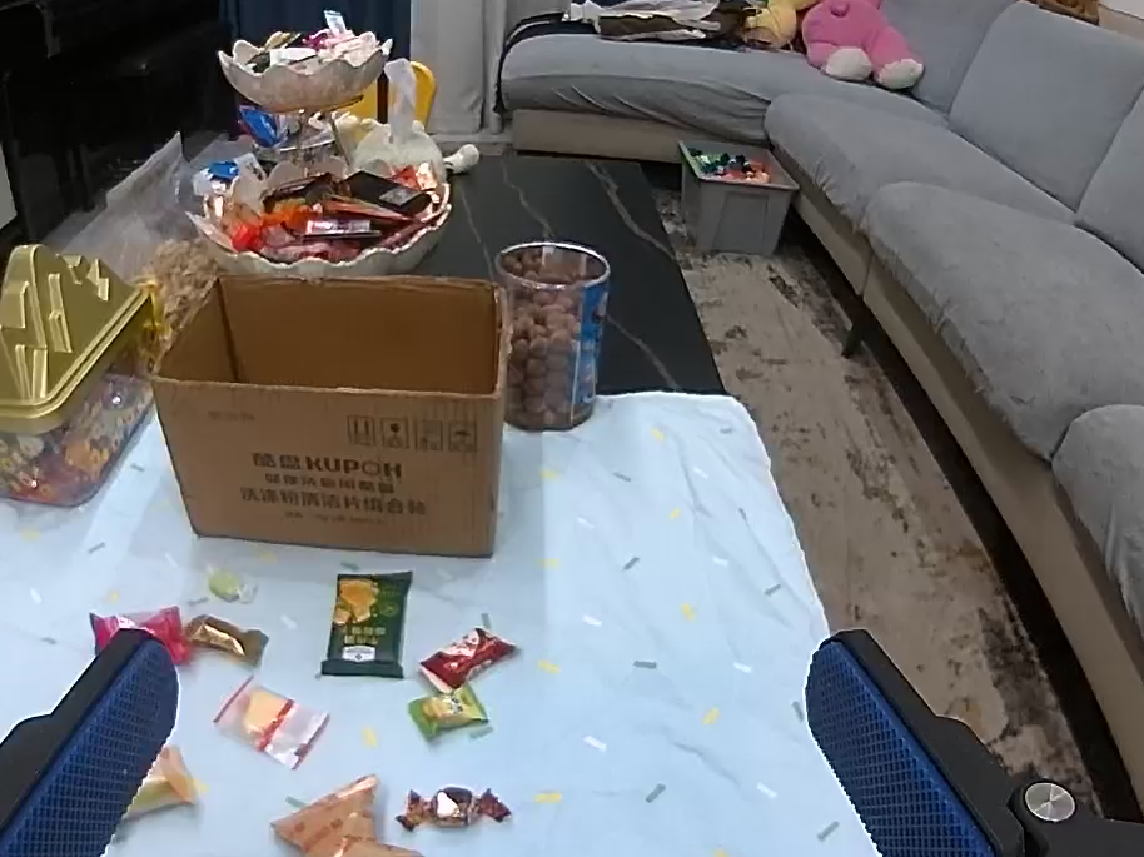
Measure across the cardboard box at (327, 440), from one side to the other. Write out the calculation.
True span ≈ 20.1 cm
Edges: (323, 546), (335, 281)
Apparent span = √((335 − 323)² + (546 − 281)²) = 265 px
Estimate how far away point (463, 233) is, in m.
1.006
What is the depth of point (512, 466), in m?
0.636
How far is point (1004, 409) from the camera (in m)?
0.877
